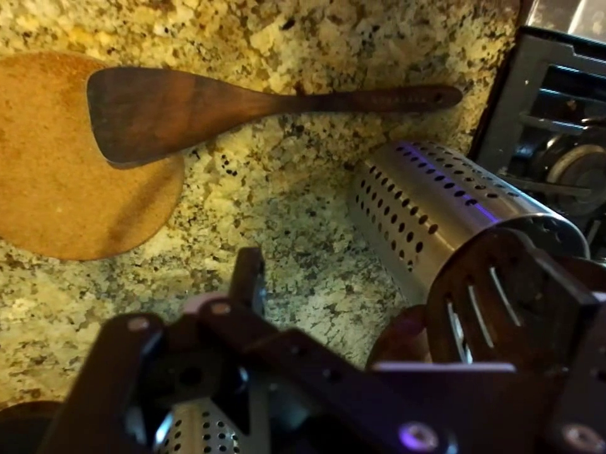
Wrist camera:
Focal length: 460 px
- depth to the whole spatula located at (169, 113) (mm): 373
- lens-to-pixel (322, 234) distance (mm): 471
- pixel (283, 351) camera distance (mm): 93
